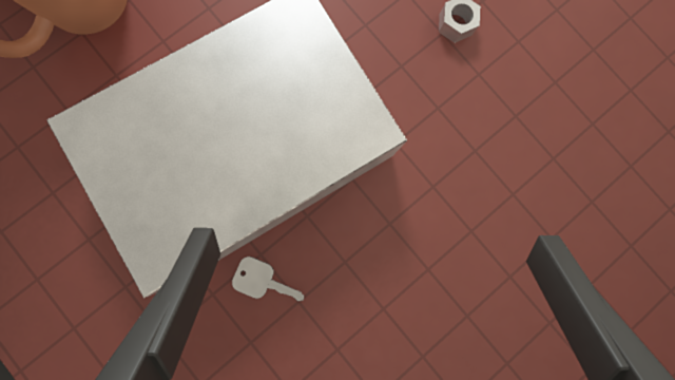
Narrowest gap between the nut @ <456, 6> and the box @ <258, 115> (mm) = 81
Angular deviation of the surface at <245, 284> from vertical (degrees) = 90
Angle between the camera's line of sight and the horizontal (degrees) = 84
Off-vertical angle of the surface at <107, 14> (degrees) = 8
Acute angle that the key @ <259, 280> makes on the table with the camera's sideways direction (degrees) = 23
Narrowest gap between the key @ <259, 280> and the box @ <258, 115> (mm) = 8
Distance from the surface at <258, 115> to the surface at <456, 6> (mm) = 170
